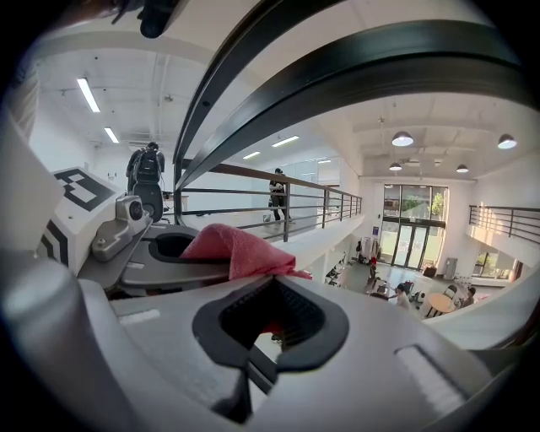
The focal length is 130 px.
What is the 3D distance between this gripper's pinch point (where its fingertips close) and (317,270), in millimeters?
2745

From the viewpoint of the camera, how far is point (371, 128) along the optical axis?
3204 millimetres

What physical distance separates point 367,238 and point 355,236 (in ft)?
2.095

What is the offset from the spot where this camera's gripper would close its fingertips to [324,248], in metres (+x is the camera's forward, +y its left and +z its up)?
(2.032, -0.888, -0.564)

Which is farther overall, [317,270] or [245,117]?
[317,270]

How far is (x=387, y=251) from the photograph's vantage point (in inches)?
204.68

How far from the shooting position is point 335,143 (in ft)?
8.584

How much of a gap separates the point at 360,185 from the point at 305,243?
6141mm

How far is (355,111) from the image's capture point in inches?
107.56

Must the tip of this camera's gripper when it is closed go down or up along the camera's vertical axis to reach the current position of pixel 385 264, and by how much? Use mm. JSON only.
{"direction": "down", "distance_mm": 2630}

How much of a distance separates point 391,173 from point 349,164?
290.3 centimetres

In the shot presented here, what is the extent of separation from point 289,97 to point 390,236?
783.0cm

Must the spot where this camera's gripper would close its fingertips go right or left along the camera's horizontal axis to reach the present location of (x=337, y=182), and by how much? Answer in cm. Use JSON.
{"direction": "right", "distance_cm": 228.7}

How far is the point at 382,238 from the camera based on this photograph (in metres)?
5.368

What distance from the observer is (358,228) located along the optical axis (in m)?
6.070

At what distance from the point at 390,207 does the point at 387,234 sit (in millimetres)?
1377

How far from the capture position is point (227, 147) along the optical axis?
0.145 metres

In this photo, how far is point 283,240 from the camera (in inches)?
65.83

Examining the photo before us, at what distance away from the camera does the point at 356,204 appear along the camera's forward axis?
5.128 m

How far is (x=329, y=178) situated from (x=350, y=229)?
2.044m

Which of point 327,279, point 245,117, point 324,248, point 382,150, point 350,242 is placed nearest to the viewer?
point 245,117

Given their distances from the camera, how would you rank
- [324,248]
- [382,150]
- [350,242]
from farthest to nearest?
1. [350,242]
2. [382,150]
3. [324,248]

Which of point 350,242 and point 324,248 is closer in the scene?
point 324,248

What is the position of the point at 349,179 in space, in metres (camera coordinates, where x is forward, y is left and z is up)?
(4.558, -2.976, 1.367)

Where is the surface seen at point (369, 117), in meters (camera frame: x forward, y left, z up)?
(2.771, -2.849, 2.901)

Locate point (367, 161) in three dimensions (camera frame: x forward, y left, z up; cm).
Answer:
(536.3, -468.7, 263.9)

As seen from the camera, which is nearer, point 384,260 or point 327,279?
point 327,279
